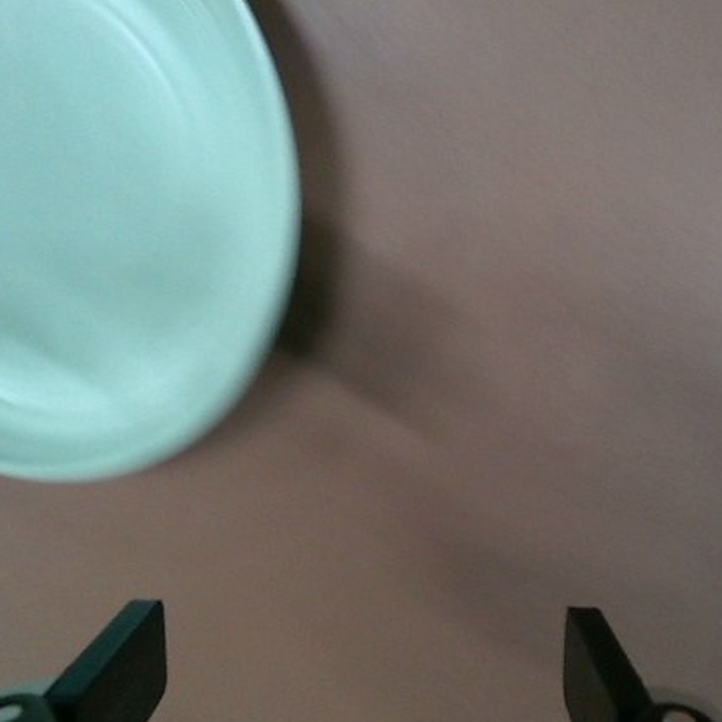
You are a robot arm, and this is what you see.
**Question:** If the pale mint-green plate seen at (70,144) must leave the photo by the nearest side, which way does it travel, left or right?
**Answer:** Left.

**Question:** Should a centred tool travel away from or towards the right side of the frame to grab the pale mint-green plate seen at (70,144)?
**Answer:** Away from.

